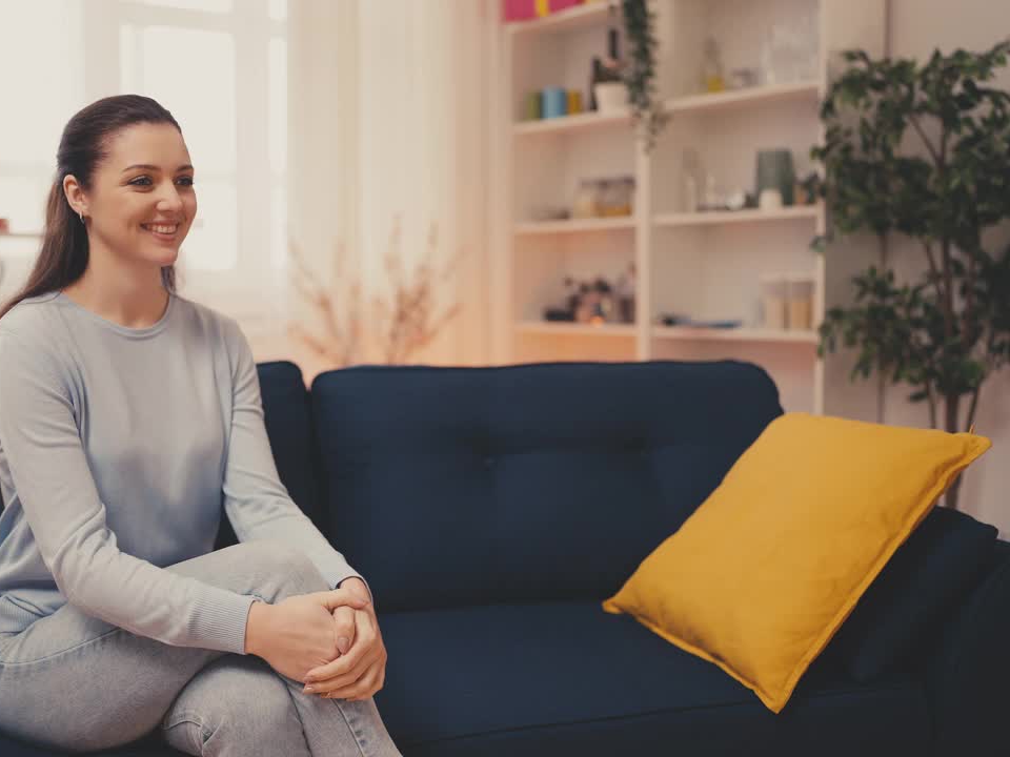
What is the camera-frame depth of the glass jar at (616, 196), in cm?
454.7
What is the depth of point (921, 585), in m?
1.74
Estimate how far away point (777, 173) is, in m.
3.94
